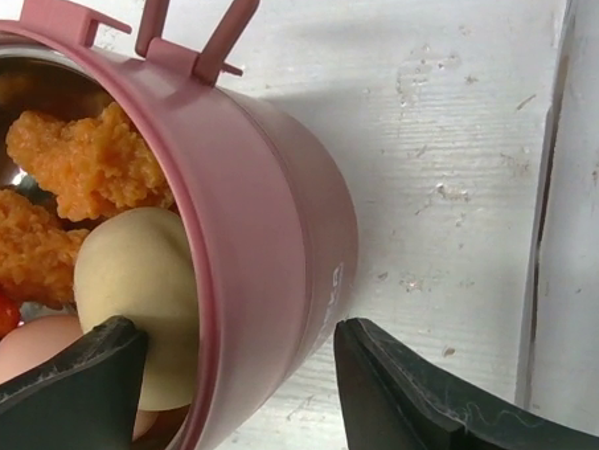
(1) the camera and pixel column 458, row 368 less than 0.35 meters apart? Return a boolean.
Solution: true
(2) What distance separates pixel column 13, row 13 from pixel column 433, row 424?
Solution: 0.358 meters
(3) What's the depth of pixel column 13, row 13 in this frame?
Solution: 0.338 meters
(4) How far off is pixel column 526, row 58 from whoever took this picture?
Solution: 0.251 meters
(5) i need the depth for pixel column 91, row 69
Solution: 0.128 meters
